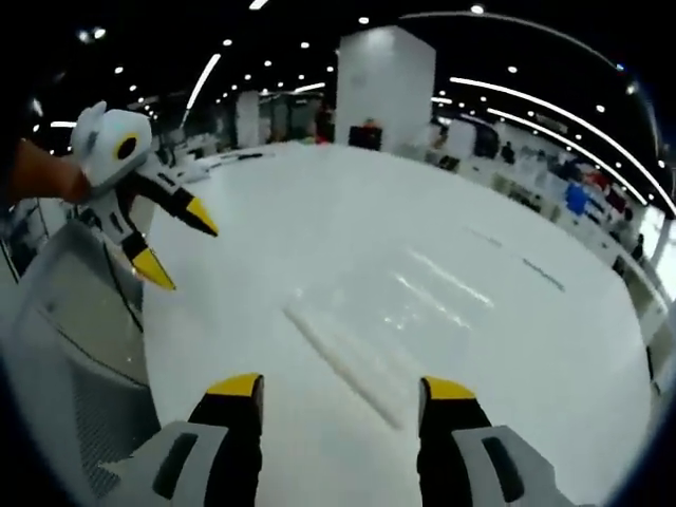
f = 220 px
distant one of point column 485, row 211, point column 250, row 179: point column 250, row 179
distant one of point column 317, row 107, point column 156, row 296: point column 317, row 107
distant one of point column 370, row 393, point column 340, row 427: point column 370, row 393
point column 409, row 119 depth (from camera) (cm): 215.3
